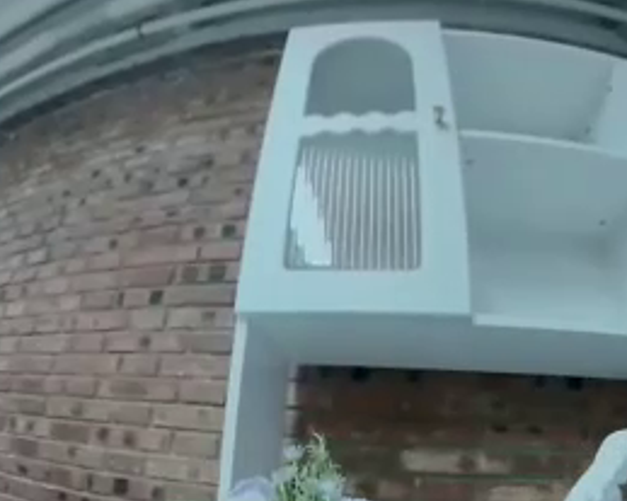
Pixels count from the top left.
1. Checking: how far is the point at column 478, row 475 from the point at column 420, row 323 in centimeters? Answer in JSON.
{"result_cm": 38.1}
2. Give me the range from the camera to the point at column 567, row 156. I need it in centimeters. Answer in JSON.
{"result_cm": 55.8}
3. Which is farther from the spot the photo was taken from, the point at column 177, row 146 or the point at column 277, row 173? Answer in JSON.
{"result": "point at column 177, row 146"}
4. Give me the depth of the point at column 558, row 366. I need it in centimeters. Answer in JSON.
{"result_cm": 53.4}
5. So how much further back is the point at column 18, row 475 than the point at column 420, row 323, then in centimeters? Answer in JSON.
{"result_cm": 25.8}
6. Depth to the point at column 478, row 475, please. I need it in centimeters. Answer in JSON.
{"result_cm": 55.1}
